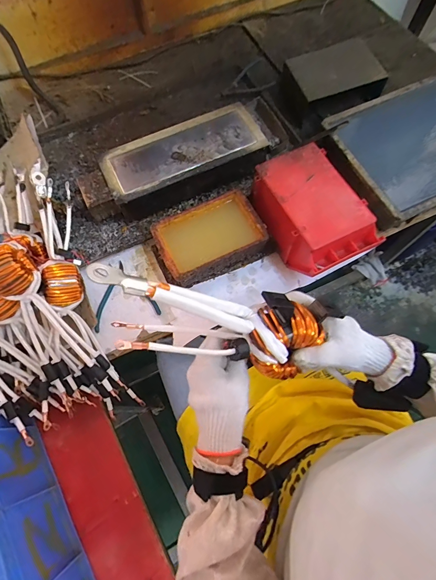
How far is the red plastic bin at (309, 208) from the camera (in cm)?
60.7
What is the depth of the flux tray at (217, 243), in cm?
62.5
